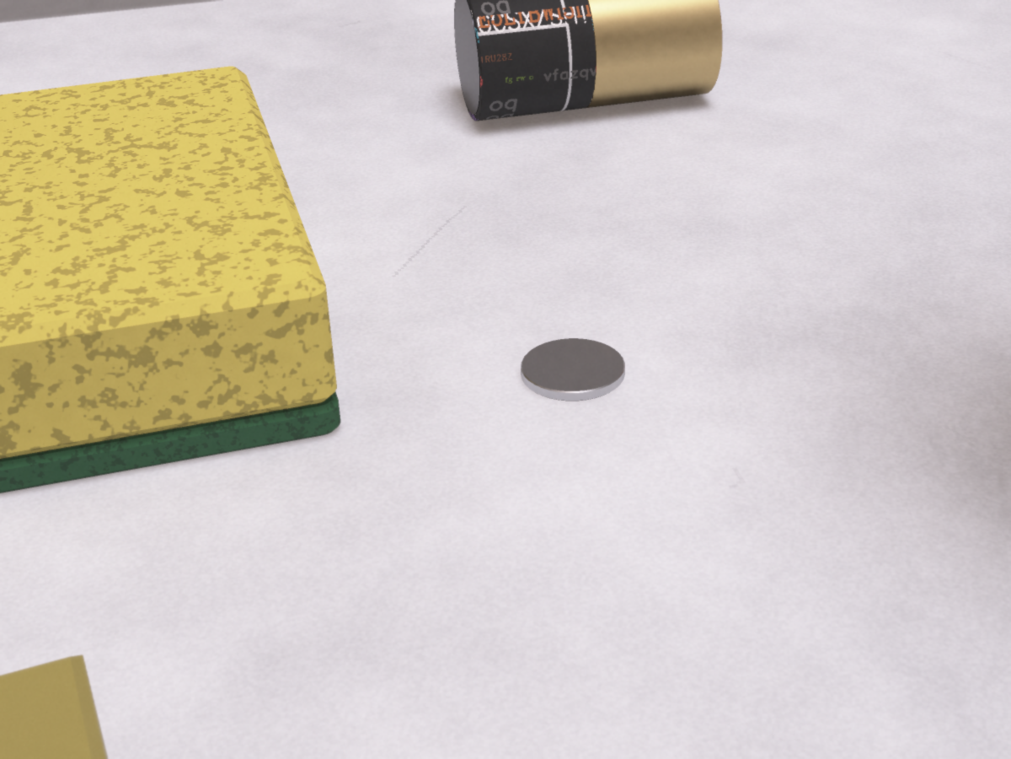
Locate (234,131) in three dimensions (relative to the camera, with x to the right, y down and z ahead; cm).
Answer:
(-5.4, -4.9, 29.7)

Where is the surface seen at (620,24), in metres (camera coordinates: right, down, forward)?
(0.028, -0.085, 0.358)

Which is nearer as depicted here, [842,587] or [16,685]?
[16,685]

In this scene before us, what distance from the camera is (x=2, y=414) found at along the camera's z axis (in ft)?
0.776

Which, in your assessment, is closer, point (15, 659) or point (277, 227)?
point (15, 659)

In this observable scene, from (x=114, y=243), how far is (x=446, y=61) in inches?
6.99

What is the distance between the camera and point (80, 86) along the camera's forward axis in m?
0.321

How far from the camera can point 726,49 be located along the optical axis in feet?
1.356

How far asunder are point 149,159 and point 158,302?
0.193 feet

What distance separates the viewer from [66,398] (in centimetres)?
23.8

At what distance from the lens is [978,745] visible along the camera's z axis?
0.190m

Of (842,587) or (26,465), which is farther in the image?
(26,465)

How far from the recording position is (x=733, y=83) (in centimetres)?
39.1

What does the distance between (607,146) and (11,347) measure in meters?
0.170

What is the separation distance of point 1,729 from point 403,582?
0.069m

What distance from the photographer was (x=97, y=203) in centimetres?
27.0

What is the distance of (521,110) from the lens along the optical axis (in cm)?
36.7

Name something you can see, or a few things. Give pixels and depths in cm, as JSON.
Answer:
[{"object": "coin", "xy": [573, 369], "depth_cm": 26.8}]
